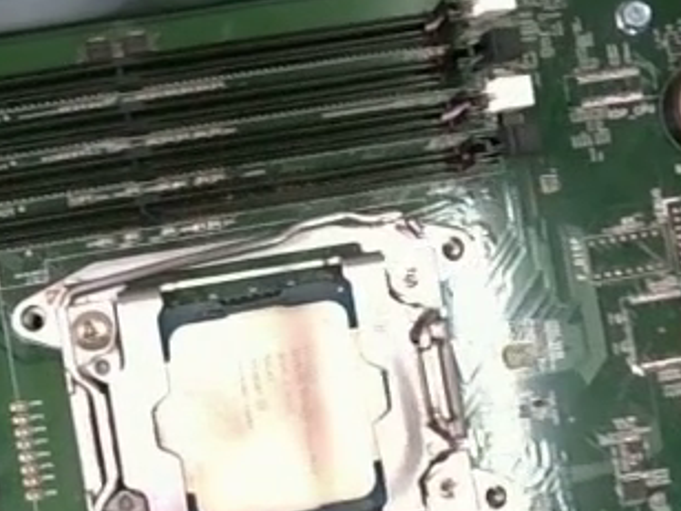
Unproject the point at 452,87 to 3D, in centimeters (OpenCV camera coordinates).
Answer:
(2.4, -3.7, 20.4)

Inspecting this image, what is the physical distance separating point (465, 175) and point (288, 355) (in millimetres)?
58

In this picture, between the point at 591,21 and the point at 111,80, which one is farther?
the point at 591,21

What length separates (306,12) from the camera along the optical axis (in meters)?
0.202

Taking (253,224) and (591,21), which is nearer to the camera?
(253,224)

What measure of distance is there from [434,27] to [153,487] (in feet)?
0.386

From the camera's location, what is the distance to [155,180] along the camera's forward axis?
191mm

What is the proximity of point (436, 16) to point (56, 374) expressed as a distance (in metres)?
0.114

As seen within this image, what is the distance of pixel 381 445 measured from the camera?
0.620ft

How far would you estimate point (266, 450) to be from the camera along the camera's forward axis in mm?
182

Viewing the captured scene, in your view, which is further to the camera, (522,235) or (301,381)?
(522,235)

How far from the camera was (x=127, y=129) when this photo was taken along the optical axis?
7.41 inches

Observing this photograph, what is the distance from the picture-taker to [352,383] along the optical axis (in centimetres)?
18.8

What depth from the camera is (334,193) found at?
0.199m

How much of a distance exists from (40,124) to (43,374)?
0.177ft

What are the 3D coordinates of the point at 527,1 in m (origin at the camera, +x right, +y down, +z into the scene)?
(0.042, -0.058, 0.216)

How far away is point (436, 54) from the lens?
0.206 metres

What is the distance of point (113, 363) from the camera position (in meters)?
0.182

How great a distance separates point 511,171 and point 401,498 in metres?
0.078

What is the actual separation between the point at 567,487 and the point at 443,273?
0.184 ft

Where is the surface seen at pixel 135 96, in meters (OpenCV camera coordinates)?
(-0.045, -0.035, 0.192)
